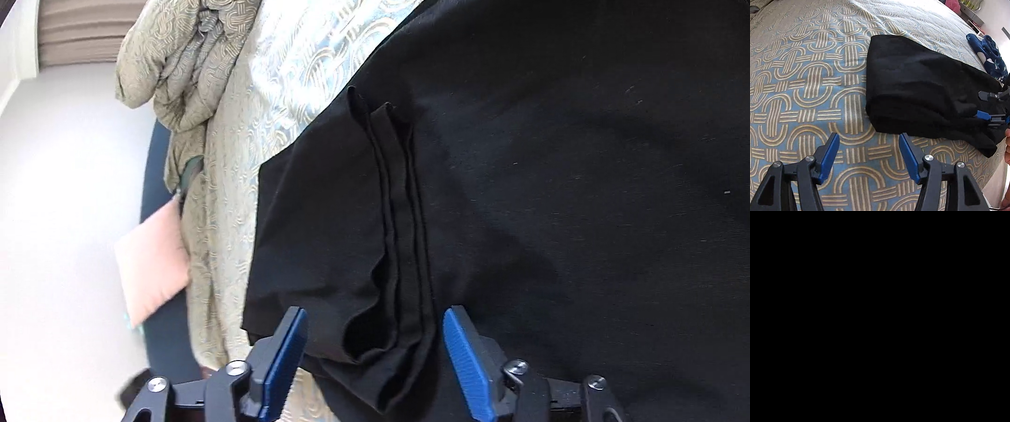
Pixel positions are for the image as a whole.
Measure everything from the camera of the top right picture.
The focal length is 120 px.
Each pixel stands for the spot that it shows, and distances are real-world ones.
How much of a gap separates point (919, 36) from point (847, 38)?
0.607 ft

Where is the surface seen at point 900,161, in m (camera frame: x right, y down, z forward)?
(0.026, 0.068, 0.130)

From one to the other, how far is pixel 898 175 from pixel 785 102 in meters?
0.17

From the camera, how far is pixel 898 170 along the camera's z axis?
0.412 feet

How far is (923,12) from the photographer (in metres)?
0.37

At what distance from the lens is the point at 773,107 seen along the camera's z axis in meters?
0.11

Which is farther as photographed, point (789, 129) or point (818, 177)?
point (789, 129)

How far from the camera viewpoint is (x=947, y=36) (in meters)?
0.31

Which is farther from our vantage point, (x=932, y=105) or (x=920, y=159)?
(x=932, y=105)

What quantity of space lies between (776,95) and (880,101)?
150mm

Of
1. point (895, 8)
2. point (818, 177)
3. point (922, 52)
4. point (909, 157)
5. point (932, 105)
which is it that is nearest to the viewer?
point (818, 177)

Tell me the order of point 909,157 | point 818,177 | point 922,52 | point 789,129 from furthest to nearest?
point 922,52, point 789,129, point 909,157, point 818,177

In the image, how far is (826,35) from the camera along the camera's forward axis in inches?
7.53

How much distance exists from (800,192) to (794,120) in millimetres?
106

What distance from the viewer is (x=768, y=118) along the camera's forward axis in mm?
107

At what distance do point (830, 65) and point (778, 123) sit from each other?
116 millimetres

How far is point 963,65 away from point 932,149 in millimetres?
201

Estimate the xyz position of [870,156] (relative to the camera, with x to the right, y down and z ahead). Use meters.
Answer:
(-0.010, 0.058, 0.125)

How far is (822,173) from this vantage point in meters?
0.06

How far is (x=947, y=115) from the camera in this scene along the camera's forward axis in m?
0.15

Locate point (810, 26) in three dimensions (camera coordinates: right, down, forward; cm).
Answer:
(-15.7, -18.8, 19.6)

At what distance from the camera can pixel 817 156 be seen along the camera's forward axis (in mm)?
73

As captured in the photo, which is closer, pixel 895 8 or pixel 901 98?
pixel 901 98
